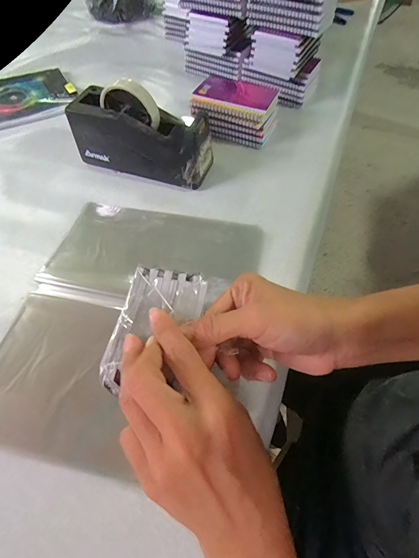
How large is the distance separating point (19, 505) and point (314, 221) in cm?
45.4

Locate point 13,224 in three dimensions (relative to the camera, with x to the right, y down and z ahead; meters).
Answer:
(-0.273, -0.076, 0.450)

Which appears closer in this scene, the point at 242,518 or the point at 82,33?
the point at 242,518

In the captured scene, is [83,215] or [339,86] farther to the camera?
[339,86]

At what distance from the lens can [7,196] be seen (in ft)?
1.571

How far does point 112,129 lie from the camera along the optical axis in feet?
1.500

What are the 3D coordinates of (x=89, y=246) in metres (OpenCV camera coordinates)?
(-0.156, -0.042, 0.423)

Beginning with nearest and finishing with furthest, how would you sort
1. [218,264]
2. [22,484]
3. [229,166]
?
1. [22,484]
2. [218,264]
3. [229,166]

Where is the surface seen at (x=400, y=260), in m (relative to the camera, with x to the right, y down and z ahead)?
(0.883, -0.088, 1.499)

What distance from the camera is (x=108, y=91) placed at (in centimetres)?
44.0

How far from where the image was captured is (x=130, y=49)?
2.479ft

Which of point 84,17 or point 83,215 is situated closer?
point 83,215

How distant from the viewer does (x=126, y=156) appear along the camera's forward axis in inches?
19.17

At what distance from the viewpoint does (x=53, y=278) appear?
0.394m

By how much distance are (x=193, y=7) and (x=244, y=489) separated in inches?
29.35

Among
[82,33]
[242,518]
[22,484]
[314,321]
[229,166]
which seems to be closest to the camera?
[242,518]

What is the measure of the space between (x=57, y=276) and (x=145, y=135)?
0.228 metres

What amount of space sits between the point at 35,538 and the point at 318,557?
32.2 cm

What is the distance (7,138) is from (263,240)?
46.8cm

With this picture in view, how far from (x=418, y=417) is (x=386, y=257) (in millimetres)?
1341

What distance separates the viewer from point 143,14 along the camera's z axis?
81.3 cm

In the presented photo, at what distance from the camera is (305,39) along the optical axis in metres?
0.544

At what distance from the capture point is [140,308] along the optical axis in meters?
0.235
